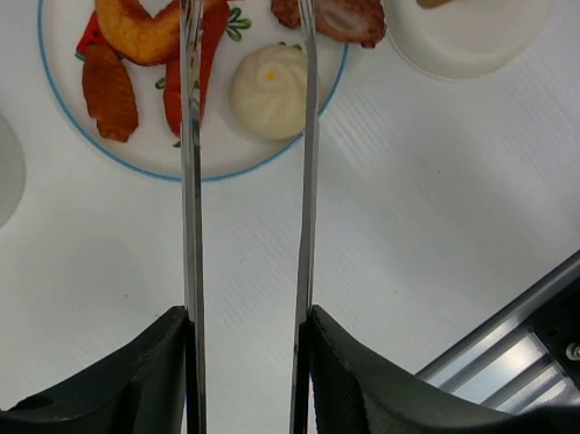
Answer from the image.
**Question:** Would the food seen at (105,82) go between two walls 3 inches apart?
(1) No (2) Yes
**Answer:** (2)

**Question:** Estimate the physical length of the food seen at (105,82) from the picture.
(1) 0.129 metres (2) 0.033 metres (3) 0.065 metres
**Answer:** (3)

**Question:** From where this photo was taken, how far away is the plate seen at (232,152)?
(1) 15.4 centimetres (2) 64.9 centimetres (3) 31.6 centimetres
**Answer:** (3)

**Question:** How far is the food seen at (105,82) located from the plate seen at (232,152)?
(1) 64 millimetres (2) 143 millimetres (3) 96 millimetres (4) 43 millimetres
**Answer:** (3)

